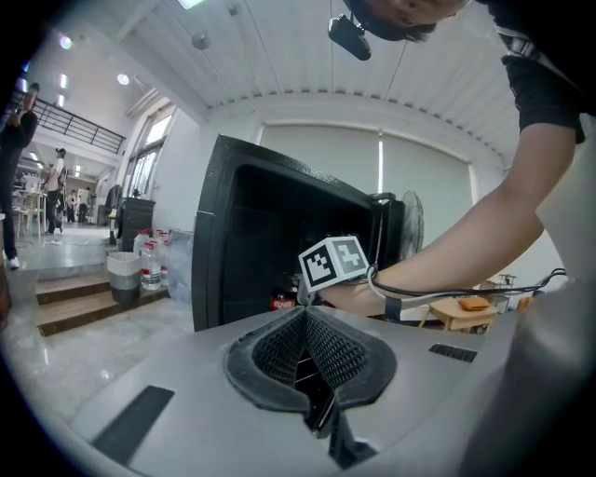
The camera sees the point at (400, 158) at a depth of 160.5 centimeters.
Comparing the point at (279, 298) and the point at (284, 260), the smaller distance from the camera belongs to the point at (279, 298).
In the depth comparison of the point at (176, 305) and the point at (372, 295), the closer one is the point at (372, 295).
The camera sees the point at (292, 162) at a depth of 20.9 centimeters.
